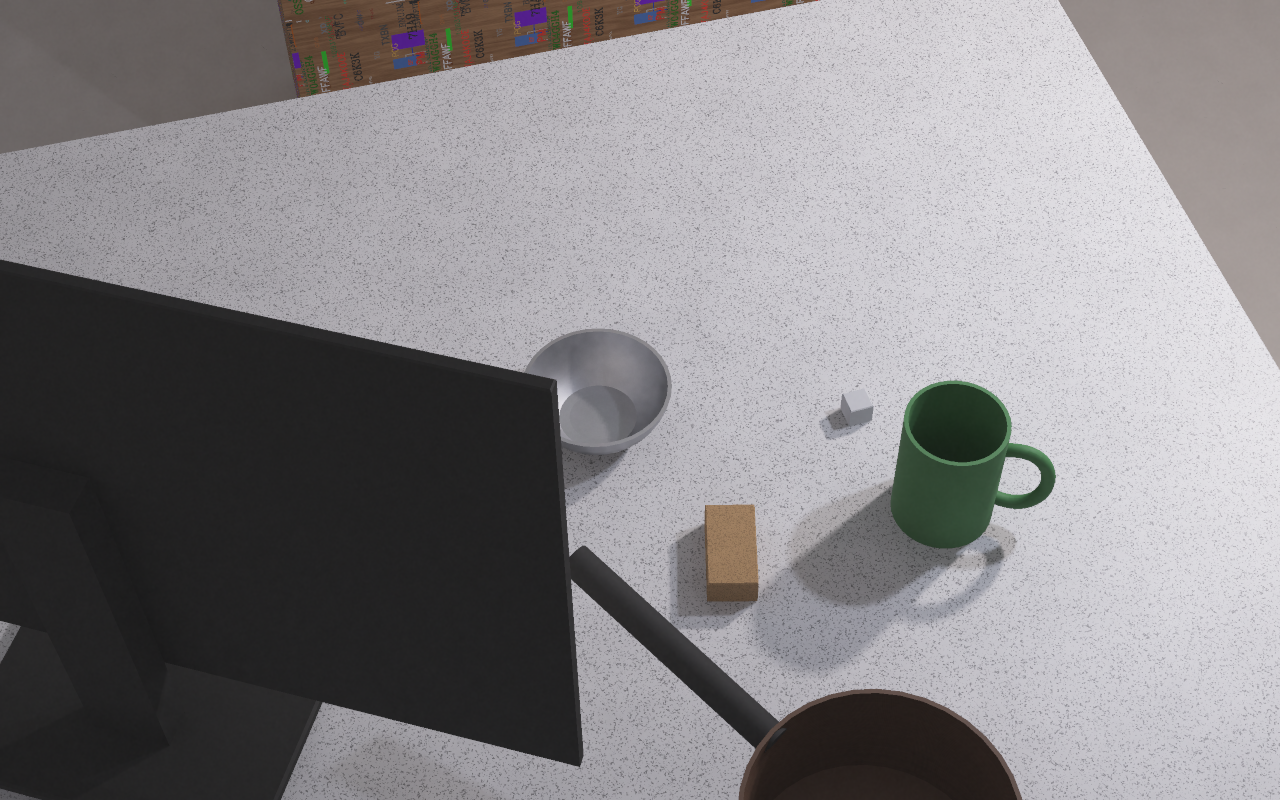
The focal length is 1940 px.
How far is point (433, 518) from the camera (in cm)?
100.7
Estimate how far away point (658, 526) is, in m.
1.384
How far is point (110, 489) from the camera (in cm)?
107.8
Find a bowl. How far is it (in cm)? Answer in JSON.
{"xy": [604, 388], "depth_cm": 145.5}
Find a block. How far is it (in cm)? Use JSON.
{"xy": [856, 407], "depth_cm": 142.5}
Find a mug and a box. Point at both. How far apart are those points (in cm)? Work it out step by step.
Mug: pixel (951, 489), depth ≈ 131.3 cm
Box: pixel (731, 553), depth ≈ 134.1 cm
Gap across the image ≈ 15.5 cm
Depth gap = 134.1 - 131.3 = 2.8 cm
Total distance = √(gap across the image² + depth gap²) = √(15.5² + 2.8²) = 15.8 cm
